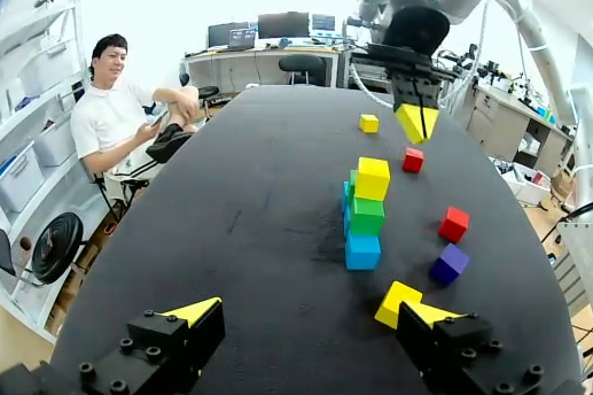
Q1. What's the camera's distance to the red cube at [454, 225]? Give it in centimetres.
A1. about 26.4 cm

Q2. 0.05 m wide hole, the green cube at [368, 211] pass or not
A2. yes

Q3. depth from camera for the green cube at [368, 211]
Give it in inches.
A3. about 8.8 in

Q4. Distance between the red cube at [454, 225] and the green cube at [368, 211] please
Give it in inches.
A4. about 5.2 in

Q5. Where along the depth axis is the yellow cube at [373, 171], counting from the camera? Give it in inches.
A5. about 8.8 in

